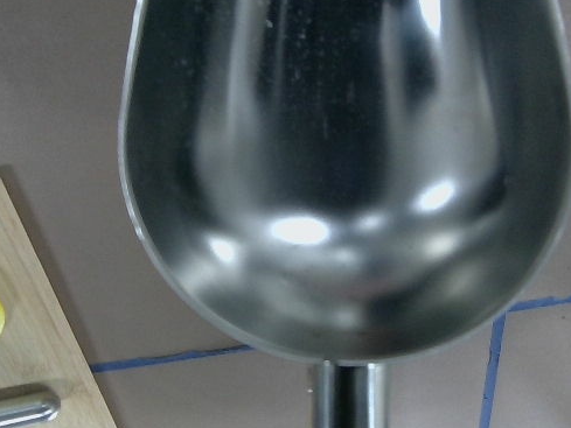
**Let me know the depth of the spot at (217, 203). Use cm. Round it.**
11 centimeters

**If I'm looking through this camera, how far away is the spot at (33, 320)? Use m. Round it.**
0.38 meters

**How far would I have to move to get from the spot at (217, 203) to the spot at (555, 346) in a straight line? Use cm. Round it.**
46 centimeters

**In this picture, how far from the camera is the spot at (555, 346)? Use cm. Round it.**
47 centimeters

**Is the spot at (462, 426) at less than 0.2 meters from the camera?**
no

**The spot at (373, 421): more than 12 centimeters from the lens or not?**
no

